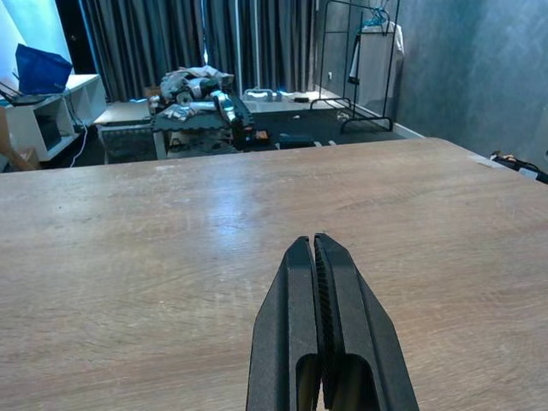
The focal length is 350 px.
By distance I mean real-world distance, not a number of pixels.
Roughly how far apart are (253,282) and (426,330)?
144 mm

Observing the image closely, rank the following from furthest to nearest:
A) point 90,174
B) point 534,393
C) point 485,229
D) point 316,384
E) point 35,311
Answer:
point 90,174, point 485,229, point 35,311, point 534,393, point 316,384

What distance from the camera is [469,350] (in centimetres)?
24.3

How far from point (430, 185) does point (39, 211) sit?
1.716ft

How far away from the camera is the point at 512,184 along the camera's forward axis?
0.501 metres

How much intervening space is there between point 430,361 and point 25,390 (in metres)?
0.263

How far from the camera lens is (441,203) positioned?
447 millimetres

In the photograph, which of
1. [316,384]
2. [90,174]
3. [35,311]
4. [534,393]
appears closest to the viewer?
[316,384]

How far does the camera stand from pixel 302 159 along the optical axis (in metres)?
0.589

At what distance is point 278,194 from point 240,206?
60 mm

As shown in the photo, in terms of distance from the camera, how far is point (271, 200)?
45.2 centimetres

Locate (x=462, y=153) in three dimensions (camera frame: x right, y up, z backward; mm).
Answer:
(338, 87, -619)

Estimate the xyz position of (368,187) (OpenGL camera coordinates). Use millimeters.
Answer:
(133, 22, -490)

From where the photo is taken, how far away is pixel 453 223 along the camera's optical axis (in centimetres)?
39.9

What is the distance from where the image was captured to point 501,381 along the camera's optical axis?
22.1 centimetres

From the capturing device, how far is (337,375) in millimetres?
69

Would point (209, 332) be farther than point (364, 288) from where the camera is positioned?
Yes

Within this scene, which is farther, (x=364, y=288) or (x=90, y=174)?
(x=90, y=174)

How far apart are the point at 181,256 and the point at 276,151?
33.2 cm

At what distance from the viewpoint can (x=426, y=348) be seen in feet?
0.805

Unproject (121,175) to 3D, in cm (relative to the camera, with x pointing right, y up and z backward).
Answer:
(-23.6, 4.1, -53.3)

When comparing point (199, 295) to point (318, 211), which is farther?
point (318, 211)

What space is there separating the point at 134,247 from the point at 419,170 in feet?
1.408
